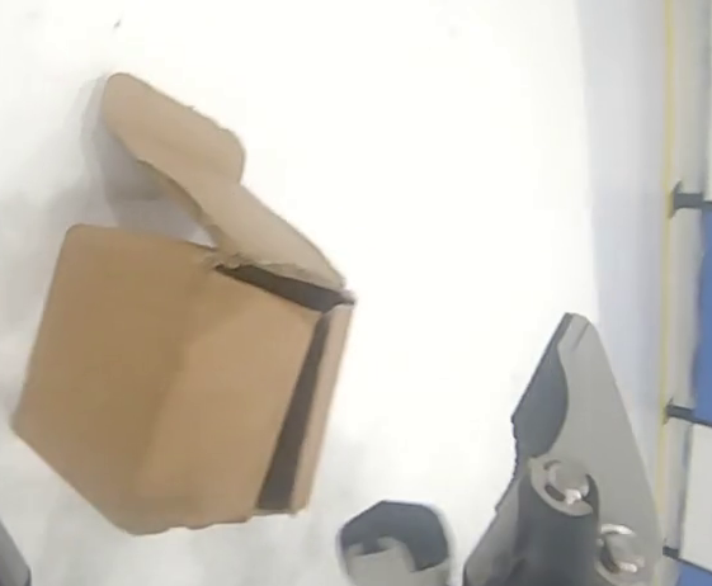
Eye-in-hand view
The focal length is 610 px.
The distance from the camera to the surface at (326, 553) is 38.8 centimetres.
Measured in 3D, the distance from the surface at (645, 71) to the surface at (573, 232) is 245.9 centimetres.
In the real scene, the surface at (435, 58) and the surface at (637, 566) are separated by 34.1 centimetres, point to point.
